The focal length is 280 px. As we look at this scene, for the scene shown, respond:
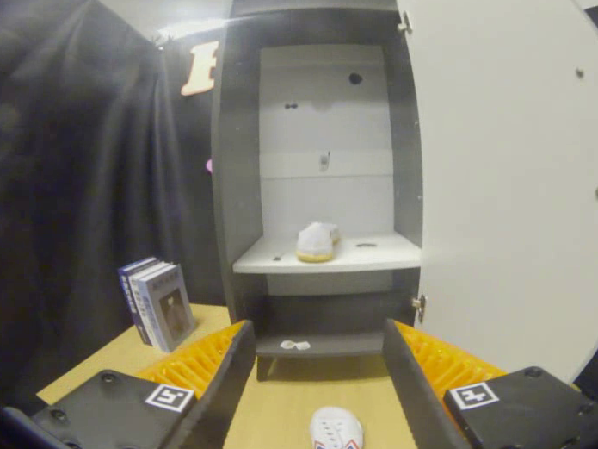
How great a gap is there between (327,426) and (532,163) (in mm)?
521

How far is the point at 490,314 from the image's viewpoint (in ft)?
0.79

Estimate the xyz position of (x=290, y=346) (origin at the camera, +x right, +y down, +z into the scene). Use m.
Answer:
(-0.022, 0.273, 0.504)

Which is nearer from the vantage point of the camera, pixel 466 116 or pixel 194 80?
pixel 466 116

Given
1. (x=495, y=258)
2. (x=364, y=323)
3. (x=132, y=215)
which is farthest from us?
(x=132, y=215)

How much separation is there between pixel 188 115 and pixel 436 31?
0.95 m

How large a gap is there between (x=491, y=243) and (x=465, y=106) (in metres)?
0.18

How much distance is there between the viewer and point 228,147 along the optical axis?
0.46 metres

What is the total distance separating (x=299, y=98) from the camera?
673 mm

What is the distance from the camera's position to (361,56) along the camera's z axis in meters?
0.64

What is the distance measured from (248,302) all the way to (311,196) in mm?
338

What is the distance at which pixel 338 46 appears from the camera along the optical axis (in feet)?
2.08

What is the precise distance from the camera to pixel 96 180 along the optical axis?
2.288 feet

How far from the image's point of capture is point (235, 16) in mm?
396

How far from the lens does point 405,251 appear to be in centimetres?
50.0

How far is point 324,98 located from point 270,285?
596mm

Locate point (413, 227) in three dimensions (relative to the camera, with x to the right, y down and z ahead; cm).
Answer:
(23.3, 0.9, 54.2)

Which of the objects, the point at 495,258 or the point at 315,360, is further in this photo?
the point at 315,360

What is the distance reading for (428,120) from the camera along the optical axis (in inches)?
14.69

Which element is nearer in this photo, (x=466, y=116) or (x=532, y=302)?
(x=532, y=302)

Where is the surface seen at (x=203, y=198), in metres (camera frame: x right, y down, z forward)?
(-0.352, -0.105, 0.991)

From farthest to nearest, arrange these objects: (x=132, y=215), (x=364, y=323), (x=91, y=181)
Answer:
(x=132, y=215) → (x=91, y=181) → (x=364, y=323)
